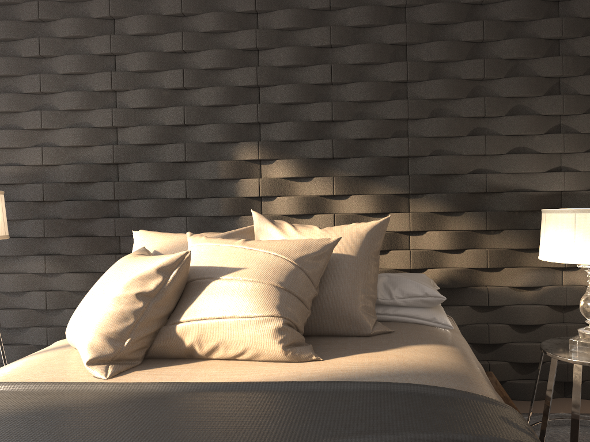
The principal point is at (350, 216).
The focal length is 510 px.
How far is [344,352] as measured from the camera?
5.76 feet

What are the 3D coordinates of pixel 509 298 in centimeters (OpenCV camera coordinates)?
(84, 44, 267)

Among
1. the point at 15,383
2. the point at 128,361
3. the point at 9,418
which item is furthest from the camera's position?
the point at 128,361

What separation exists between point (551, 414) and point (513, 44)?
77.6 inches

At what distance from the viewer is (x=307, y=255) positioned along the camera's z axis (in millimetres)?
1859

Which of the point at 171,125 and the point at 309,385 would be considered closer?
the point at 309,385

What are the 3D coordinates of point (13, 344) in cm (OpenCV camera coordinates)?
(-189, 72, 284)

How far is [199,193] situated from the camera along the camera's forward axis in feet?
8.99

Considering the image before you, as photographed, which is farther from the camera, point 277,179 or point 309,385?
point 277,179

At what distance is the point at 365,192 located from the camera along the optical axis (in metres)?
2.72

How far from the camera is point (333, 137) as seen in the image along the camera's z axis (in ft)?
8.96

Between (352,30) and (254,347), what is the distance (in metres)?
1.79

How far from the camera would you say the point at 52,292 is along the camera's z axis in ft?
9.15

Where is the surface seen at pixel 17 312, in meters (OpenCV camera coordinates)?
(-1.84, 0.53, 2.80)

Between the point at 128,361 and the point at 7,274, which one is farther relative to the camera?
the point at 7,274

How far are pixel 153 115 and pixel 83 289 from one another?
1.03 m

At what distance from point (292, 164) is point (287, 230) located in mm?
639

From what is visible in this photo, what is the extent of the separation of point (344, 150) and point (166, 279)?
50.6 inches

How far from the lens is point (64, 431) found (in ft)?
3.72

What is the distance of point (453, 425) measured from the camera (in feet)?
3.80

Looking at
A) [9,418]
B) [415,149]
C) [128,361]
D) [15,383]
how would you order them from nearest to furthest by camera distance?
1. [9,418]
2. [15,383]
3. [128,361]
4. [415,149]

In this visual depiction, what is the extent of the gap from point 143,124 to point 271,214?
2.82ft

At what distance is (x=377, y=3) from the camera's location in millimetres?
2697
